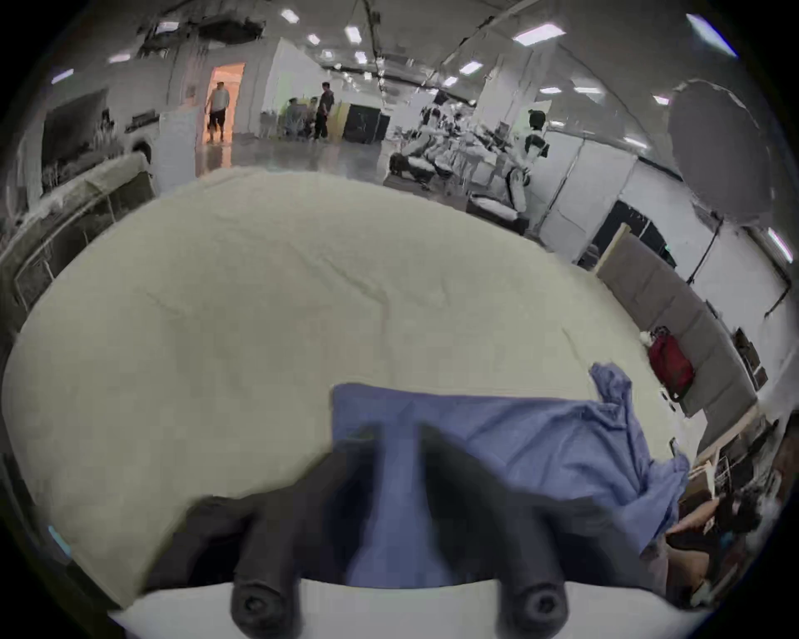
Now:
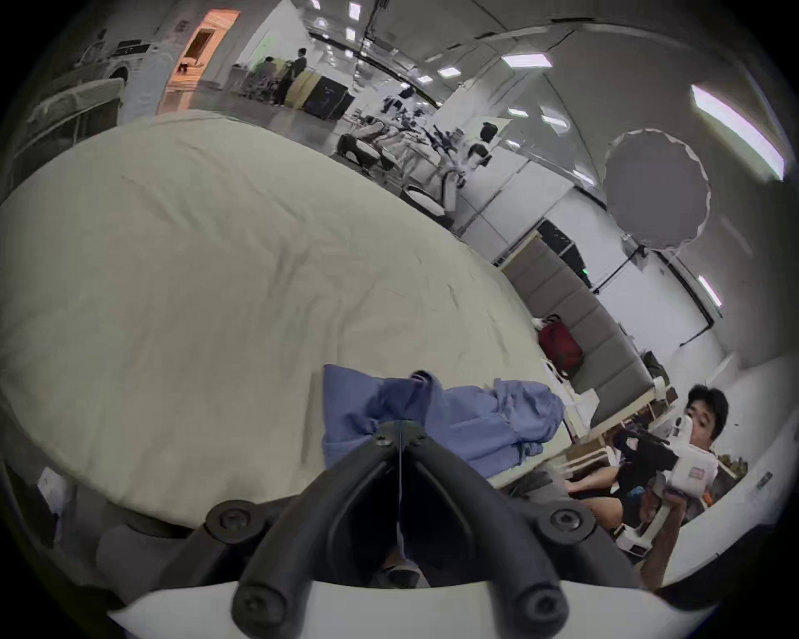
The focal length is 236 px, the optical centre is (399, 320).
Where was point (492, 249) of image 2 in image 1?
[572, 243]
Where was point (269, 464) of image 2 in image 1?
out of view
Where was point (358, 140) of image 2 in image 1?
[409, 157]
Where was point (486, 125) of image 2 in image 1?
[531, 113]
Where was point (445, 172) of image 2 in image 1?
[508, 172]
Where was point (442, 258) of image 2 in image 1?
[549, 291]
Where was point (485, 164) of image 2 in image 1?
[544, 154]
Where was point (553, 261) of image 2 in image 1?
[648, 258]
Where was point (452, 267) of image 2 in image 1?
[561, 301]
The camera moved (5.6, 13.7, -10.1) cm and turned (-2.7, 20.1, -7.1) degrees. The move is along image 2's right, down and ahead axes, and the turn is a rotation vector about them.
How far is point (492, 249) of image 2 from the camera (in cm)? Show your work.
In image 1: (572, 243)
Lens distortion: too large to triangulate
Estimated depth ≈ 295.0 cm
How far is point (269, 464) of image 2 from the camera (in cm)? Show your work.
In image 1: out of view, so can't triangulate
Estimated depth ≈ 14.2 cm
